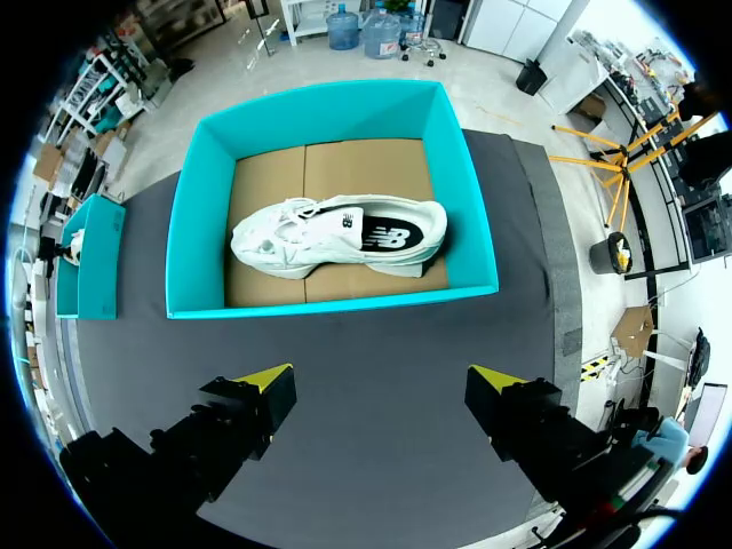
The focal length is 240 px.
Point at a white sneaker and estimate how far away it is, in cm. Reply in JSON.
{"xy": [390, 233], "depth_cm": 30.4}
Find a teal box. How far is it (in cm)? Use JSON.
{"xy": [370, 109], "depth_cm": 29.6}
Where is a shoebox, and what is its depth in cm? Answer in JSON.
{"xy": [374, 136], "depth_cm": 36.7}
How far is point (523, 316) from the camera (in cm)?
35.7
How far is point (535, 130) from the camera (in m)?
1.31
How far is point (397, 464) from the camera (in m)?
0.32
